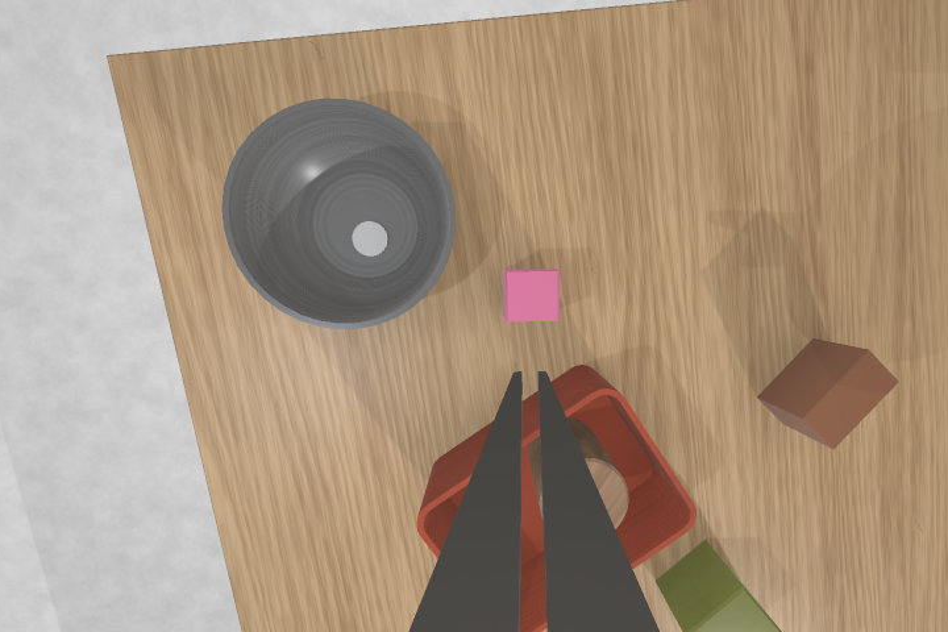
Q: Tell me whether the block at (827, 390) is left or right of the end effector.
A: right
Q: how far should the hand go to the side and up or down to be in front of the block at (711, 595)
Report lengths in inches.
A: right 4.3, down 8.1
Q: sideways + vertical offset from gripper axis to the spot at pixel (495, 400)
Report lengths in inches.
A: left 0.8, down 4.5
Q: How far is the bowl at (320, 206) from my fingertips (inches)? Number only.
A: 7.7
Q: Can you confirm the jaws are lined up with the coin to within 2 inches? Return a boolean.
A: false
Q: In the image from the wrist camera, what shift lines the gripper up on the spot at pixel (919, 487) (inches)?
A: right 10.9, down 7.4
